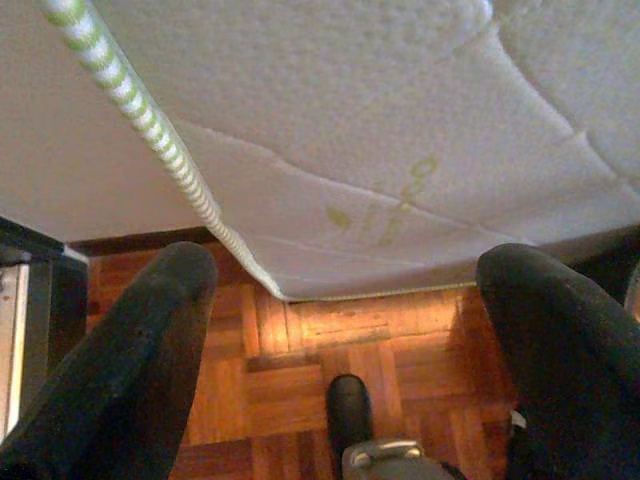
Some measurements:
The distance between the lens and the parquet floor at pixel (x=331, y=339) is 67.4 centimeters.
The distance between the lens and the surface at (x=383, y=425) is 63.8 centimeters.
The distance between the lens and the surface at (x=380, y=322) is 67.9 centimeters.
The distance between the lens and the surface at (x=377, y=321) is 67.9 centimeters.
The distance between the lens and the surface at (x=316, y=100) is 16.5 centimeters.
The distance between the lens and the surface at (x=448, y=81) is 15.9 centimeters.
